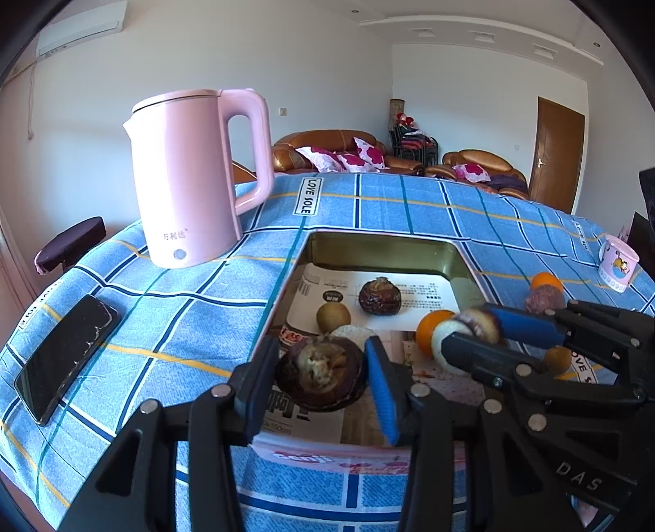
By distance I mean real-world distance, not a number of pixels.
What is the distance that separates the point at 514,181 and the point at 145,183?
379.6 cm

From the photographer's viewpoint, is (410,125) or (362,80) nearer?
(362,80)

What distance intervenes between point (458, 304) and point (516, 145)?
425.1 cm

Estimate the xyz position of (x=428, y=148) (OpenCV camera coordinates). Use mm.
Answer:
(1675, -2040, 3251)

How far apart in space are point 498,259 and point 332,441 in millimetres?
313

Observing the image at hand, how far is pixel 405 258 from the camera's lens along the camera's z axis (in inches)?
9.78

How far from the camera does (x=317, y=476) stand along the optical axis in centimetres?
10.3

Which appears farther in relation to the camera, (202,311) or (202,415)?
(202,311)

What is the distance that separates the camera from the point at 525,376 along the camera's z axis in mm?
65

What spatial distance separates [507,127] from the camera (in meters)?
2.488

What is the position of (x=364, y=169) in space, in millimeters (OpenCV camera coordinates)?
(454, -1127, 2348)

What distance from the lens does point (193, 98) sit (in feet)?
0.629

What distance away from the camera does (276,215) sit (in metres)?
0.368

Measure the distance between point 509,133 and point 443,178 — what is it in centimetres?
164.4

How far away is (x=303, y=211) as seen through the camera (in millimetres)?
365

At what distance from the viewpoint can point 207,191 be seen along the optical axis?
26.0 centimetres

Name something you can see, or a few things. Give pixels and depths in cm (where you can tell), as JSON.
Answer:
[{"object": "small brown round fruit", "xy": [334, 317], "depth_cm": 17.7}, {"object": "pink-rimmed tin", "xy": [287, 282], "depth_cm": 17.0}, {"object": "blue checked cloth", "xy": [184, 319], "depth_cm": 19.1}, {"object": "orange", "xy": [430, 332]}, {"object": "dark wrinkled fruit", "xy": [380, 297], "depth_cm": 19.6}]

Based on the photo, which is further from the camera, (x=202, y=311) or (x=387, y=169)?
(x=387, y=169)
